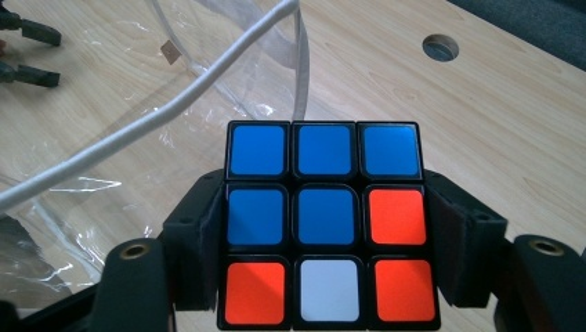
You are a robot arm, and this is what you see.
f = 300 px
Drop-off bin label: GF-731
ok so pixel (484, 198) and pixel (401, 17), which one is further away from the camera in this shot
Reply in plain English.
Comparing pixel (484, 198) with pixel (401, 17), the object at greater depth is pixel (401, 17).
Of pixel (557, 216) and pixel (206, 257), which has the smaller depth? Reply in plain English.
Comparing pixel (557, 216) and pixel (206, 257), the smaller distance from the camera belongs to pixel (206, 257).
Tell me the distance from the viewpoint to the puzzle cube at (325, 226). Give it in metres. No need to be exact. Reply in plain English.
The camera depth at the puzzle cube at (325, 226) is 0.08 metres.
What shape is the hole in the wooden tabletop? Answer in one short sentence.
The hole in the tabletop is round.
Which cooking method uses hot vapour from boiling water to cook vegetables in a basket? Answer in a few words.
Steaming
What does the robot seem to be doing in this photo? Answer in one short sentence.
It seems to be gripping a colourful puzzle above a table.
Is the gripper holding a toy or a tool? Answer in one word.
Toy
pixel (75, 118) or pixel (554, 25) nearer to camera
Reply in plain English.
In the depth comparison of pixel (75, 118) and pixel (554, 25), the closer one is pixel (75, 118).
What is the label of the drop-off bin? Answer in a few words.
GF-731
